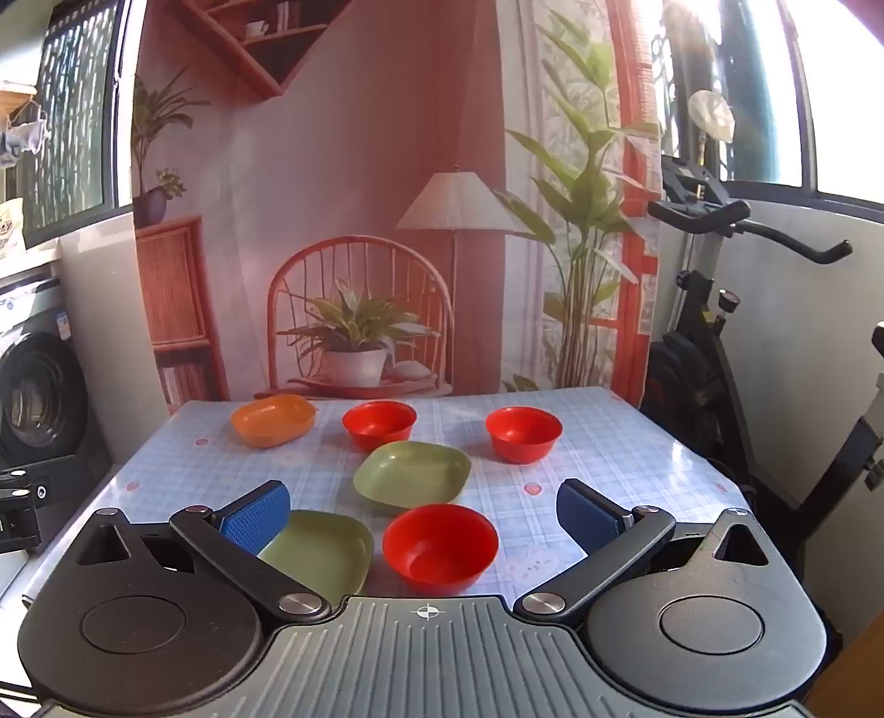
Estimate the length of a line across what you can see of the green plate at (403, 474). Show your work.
Real span ~ 14.8 cm
Edges: (358, 469), (466, 481)
Span in the image = sqrt((466 - 358)**2 + (481 - 469)**2) = 109 px
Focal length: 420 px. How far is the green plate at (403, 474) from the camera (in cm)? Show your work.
Distance from the camera = focal length * real span / span in the image = 420 * 14.8 / 109 = 57.0 cm
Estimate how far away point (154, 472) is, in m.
0.576
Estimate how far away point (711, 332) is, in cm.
79.9
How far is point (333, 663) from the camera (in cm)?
4.5
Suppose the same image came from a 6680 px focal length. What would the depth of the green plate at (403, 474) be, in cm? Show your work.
Distance from the camera = focal length * real span / span in the image = 6680 * 14.8 / 109 = 907.0 cm
